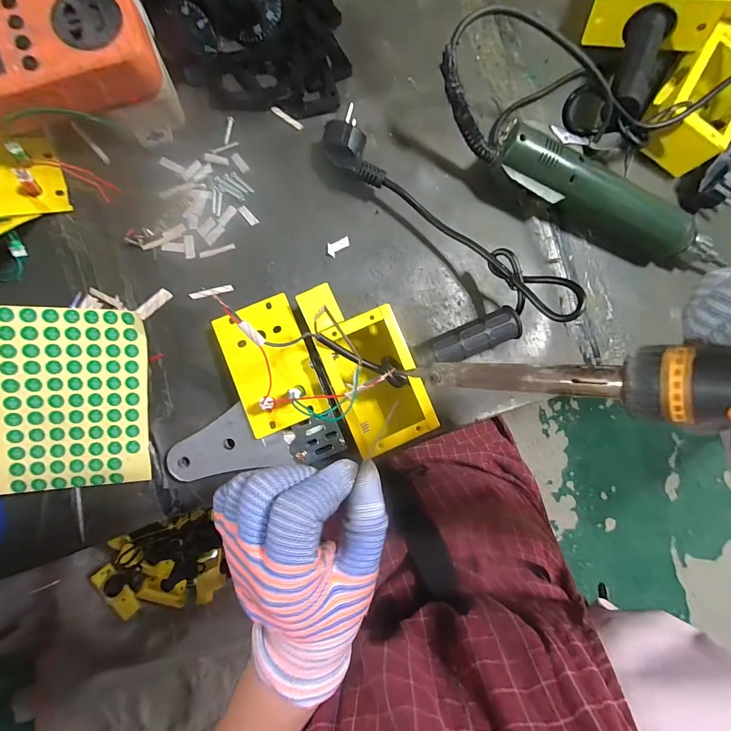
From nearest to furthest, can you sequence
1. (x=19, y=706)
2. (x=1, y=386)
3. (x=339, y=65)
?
(x=1, y=386) → (x=339, y=65) → (x=19, y=706)

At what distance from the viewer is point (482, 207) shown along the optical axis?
32.4cm

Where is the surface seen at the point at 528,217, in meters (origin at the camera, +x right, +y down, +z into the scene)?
(0.150, -0.136, 0.327)

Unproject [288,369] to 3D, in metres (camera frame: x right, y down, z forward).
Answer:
(-0.059, 0.003, 0.269)

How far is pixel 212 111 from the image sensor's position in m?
0.296

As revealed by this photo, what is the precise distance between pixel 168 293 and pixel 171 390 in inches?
3.04

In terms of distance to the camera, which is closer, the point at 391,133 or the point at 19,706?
the point at 391,133

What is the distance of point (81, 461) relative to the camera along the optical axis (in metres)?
0.261

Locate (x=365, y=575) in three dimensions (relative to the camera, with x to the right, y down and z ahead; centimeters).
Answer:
(0.0, 11.1, 18.8)

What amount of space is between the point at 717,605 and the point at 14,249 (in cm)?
176.3

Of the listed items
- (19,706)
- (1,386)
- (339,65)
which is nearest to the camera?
(1,386)

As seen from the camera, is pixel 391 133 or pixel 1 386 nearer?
pixel 1 386

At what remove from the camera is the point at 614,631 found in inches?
8.32

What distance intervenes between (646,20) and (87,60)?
433 millimetres

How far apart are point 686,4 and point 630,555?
4.719ft

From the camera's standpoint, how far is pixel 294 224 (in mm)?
298

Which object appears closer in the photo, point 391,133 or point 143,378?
point 143,378

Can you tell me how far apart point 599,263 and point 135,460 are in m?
0.433

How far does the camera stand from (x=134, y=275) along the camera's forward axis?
284 mm

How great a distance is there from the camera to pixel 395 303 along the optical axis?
1.007 ft

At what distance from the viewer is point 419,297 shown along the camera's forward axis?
0.310 meters

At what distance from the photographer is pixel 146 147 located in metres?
0.288

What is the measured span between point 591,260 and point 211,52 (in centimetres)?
36.9
